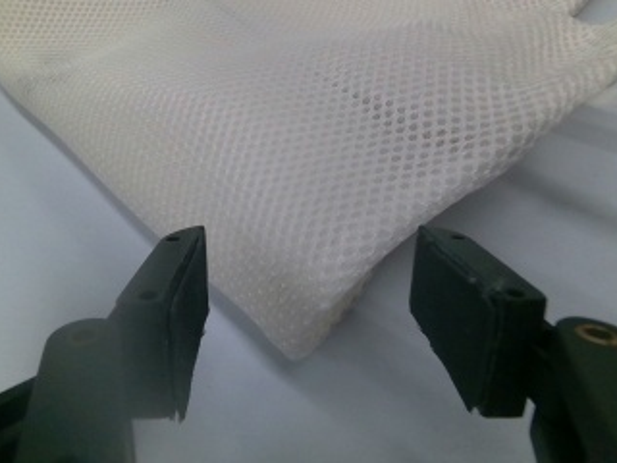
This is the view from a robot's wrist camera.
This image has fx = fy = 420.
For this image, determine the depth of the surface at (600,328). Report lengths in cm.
7.0 centimeters
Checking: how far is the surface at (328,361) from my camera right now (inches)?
5.4 inches
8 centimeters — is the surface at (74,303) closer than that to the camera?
no
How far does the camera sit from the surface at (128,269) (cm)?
15.5 centimeters
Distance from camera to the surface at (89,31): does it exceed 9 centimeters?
yes
